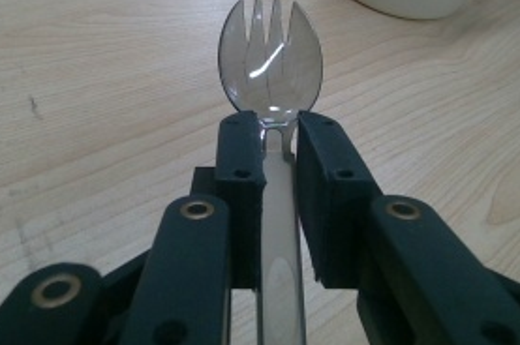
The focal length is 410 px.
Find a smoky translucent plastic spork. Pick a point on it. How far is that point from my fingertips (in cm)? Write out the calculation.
Where the fingertips would meet: at (271, 147), depth ≈ 11.2 cm
Smoky translucent plastic spork: at (271, 70), depth ≈ 13.5 cm
Forward = object depth - fingertip depth = 13.5 - 11.2 = 2.3 cm
Right of the fingertips ≈ 0.2 cm
Down from the fingertips ≈ -2.4 cm
Straight-line distance = sqrt(forward^2 + right^2 + down^2) = sqrt(2.3^2 + 0.2^2 + (-2.4)^2) = 3.3 cm
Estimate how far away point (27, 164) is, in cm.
19.3
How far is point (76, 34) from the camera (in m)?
0.25
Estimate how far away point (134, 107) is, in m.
0.22
